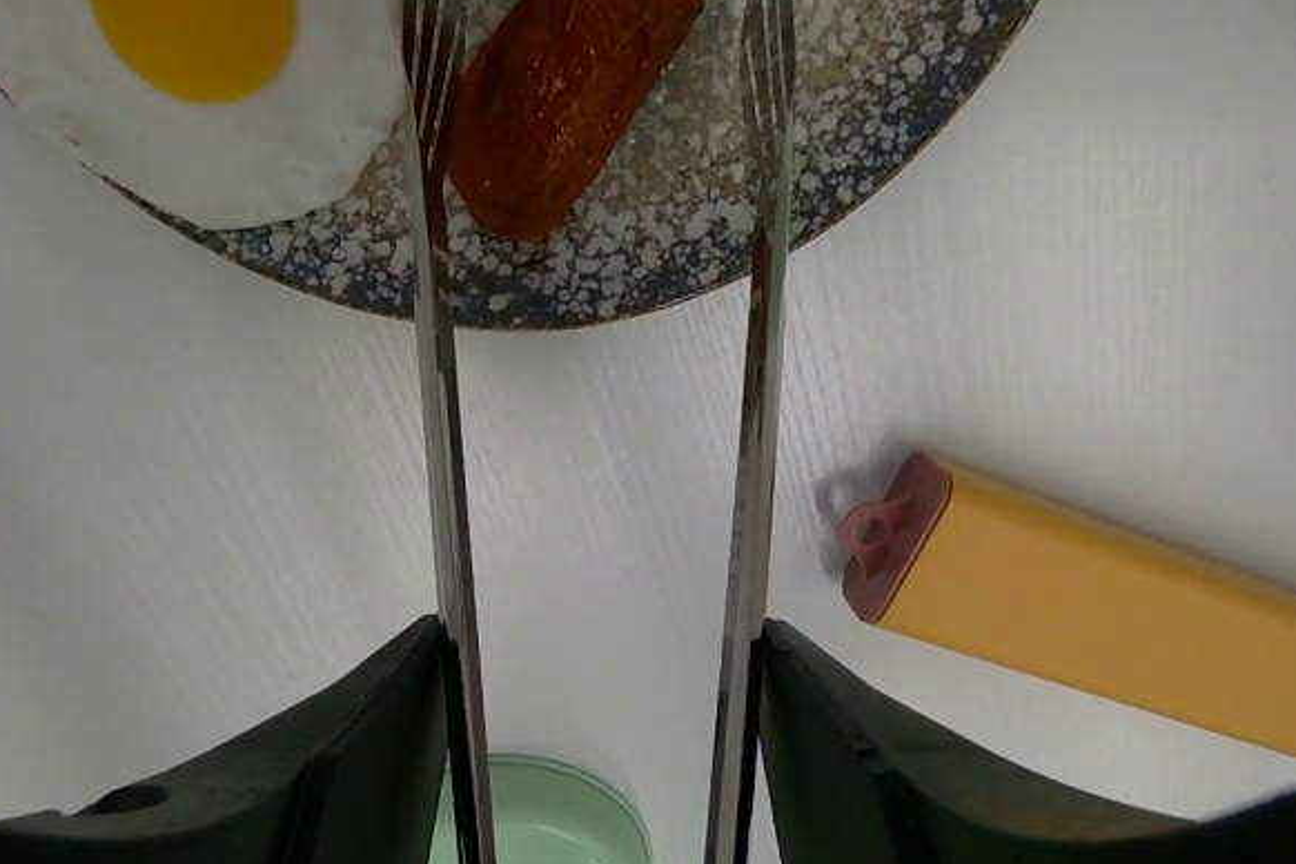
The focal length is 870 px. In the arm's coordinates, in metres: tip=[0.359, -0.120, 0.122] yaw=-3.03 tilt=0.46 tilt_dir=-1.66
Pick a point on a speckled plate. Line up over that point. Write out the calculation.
Speckled plate: at (896, 54)
Going straight down, the gripper lands at: (576, 440)
Offset right in the picture ~ 0.075 m
Offset up in the picture ~ 0.099 m
Picture right, in the arm's axes = (cos(yaw), sin(yaw)) = (cos(-3.03), sin(-3.03)) = (-0.994, -0.111)
Picture up, in the arm's axes = (-sin(yaw), cos(yaw)) = (0.111, -0.994)
Move = offset right * picture right + offset up * picture up = 0.075 * (-0.994, -0.111) + 0.099 * (0.111, -0.994) = (-0.064, -0.107) m
New position = tip + move = (0.359, -0.120) + (-0.064, -0.107) = (0.295, -0.227) m
Distance to move = sqrt((-0.064)**2 + (-0.107)**2) = 0.125 m
Lined up before moving (within 0.02 m)? 0.125 >= 0.02, so no
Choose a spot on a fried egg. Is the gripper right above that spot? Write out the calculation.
Fried egg: at (239, 103)
Going straight down, the gripper lands at: (576, 440)
Offset right in the picture ~ -0.075 m
Offset up in the picture ~ 0.086 m
Picture right, in the arm's axes = (cos(yaw), sin(yaw)) = (cos(-3.03), sin(-3.03)) = (-0.994, -0.111)
Picture up, in the arm's axes = (-sin(yaw), cos(yaw)) = (0.111, -0.994)
Move = offset right * picture right + offset up * picture up = -0.075 * (-0.994, -0.111) + 0.086 * (0.111, -0.994) = (0.084, -0.077) m
New position = tip + move = (0.359, -0.120) + (0.084, -0.077) = (0.443, -0.197) m
Distance to move = sqrt(0.084**2 + (-0.077)**2) = 0.114 m
Lined up (within 0.02 m)? 0.114 >= 0.02, so no
